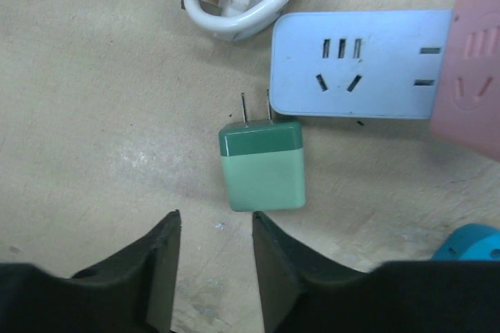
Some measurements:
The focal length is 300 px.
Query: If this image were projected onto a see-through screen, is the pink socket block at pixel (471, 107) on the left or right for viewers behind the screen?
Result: left
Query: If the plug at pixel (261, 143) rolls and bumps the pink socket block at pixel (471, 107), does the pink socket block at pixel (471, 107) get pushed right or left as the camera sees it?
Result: right
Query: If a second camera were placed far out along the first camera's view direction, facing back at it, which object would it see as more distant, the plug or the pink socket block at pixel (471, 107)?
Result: the pink socket block
